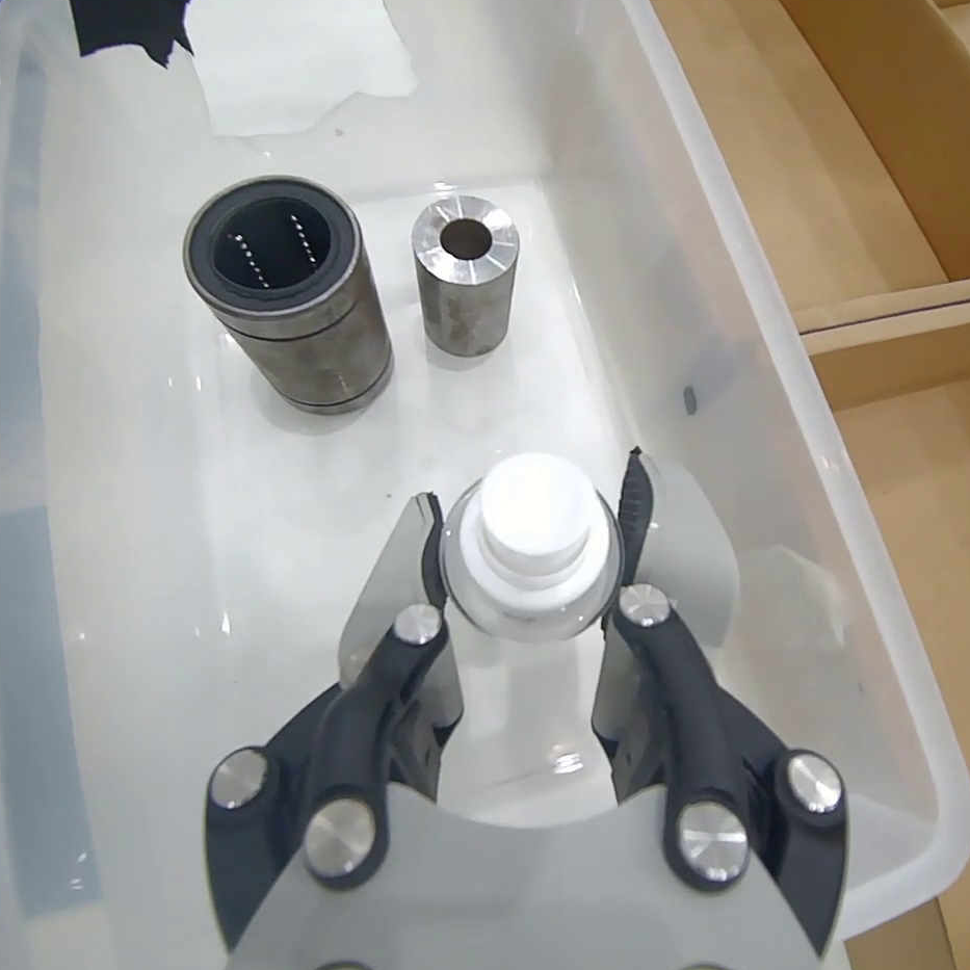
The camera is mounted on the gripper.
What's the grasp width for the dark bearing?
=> 4.9 cm.
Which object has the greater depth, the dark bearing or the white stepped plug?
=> The dark bearing.
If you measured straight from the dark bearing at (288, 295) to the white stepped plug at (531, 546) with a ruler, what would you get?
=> 11.1 cm.
